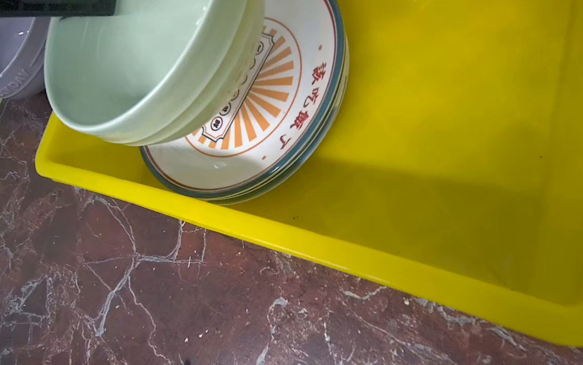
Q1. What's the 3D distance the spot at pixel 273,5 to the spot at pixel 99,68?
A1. 149 millimetres

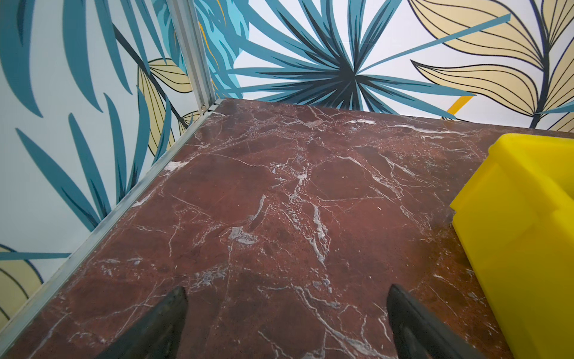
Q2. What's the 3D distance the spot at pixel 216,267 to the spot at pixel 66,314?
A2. 121 millimetres

